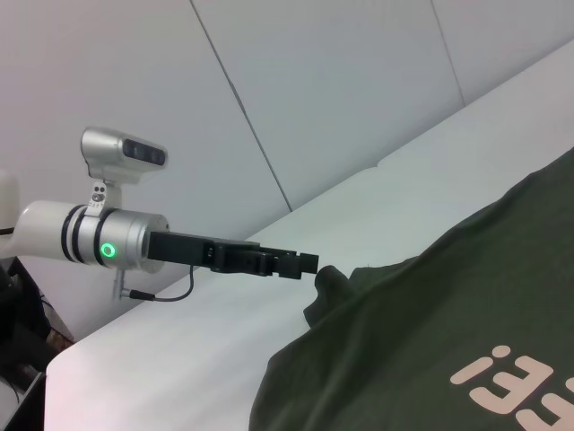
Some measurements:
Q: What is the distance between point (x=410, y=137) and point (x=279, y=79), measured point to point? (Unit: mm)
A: 271
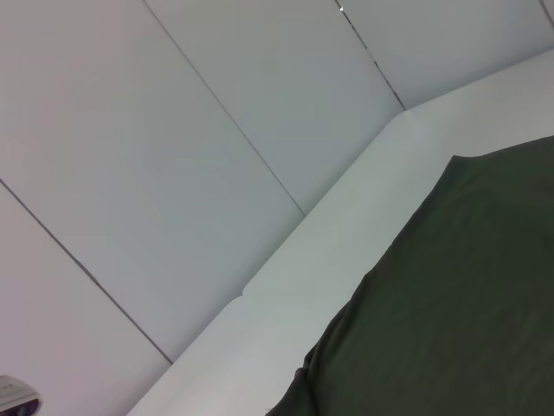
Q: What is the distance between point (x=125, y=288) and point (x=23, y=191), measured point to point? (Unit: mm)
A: 218
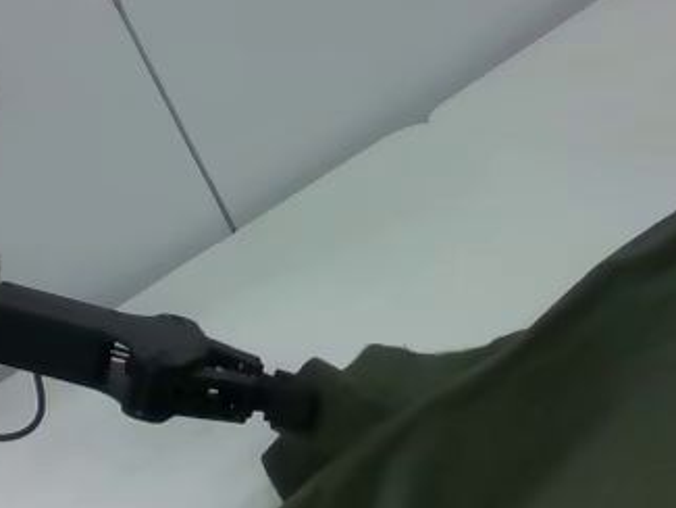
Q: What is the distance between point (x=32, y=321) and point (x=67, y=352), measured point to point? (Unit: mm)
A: 20
